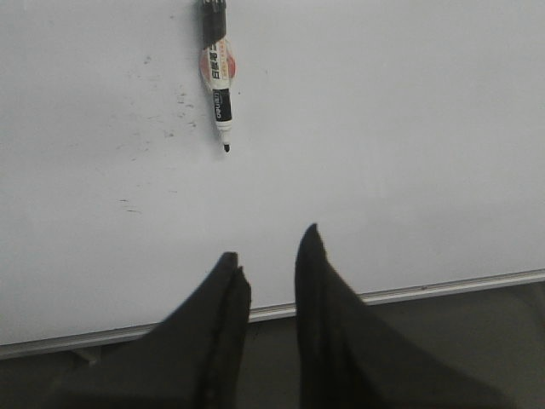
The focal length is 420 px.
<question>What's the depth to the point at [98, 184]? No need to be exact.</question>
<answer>39 cm</answer>
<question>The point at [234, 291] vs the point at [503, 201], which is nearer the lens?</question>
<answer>The point at [234, 291]</answer>
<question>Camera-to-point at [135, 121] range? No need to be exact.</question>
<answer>38 cm</answer>
